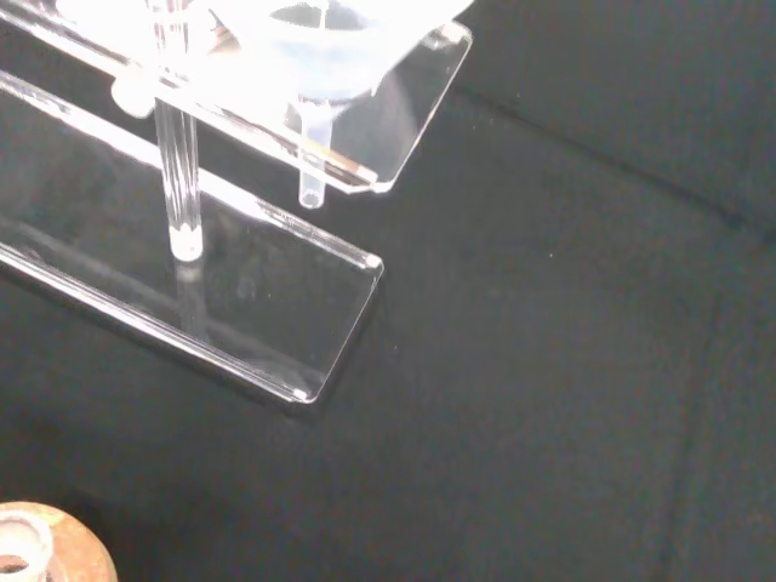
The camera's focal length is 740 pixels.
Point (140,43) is 18.4 cm above the tabletop.
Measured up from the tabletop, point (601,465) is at 0.0 cm.
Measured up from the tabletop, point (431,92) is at 18.5 cm.
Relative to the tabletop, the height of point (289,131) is 18.2 cm.
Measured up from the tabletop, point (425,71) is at 18.6 cm.
